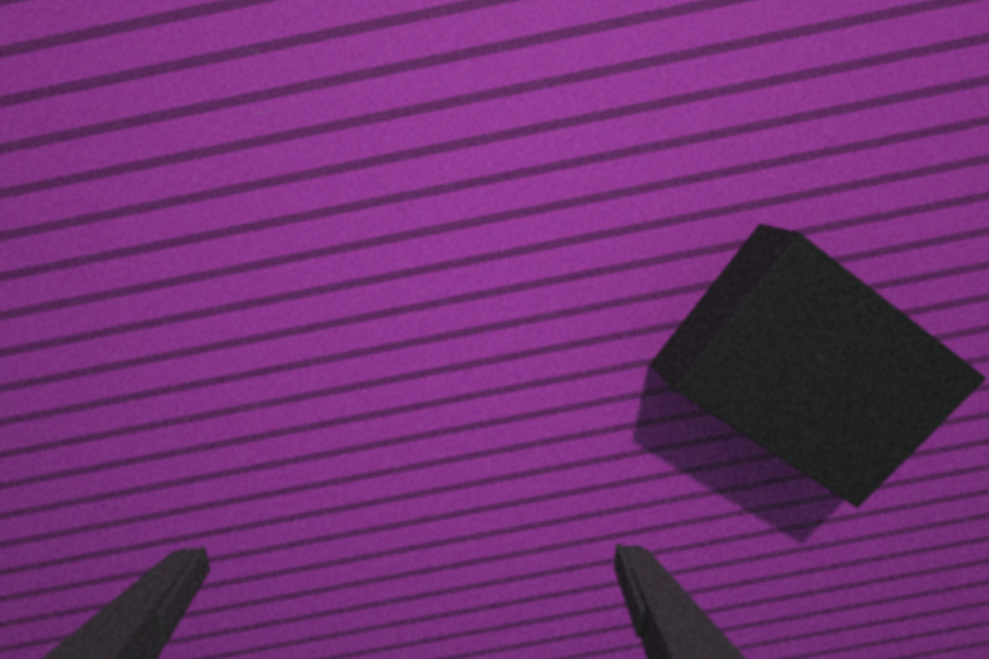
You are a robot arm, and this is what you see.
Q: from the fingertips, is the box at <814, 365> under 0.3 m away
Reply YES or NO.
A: YES.
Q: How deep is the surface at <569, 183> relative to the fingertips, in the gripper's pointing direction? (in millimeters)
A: 132 mm.
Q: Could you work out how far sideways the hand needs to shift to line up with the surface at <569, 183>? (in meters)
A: 0.045 m to the right.
